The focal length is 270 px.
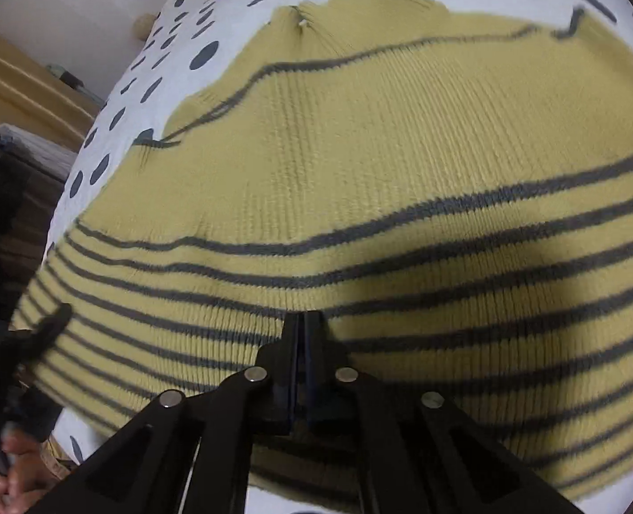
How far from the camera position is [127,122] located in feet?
1.197

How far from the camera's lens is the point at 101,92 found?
127.8 centimetres

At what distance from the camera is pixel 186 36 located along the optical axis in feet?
1.402

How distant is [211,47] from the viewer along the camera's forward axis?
30.5cm

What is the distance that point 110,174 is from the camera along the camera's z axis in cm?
32.2

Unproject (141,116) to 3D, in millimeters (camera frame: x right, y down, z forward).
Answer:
(-288, -233, 338)

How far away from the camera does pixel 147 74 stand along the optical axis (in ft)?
1.453

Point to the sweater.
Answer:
(351, 137)

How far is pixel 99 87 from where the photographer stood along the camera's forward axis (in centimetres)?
123.9

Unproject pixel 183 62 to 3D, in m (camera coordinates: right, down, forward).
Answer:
(-0.227, -0.339, 0.341)

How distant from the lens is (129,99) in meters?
0.427

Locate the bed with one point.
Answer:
(138, 74)
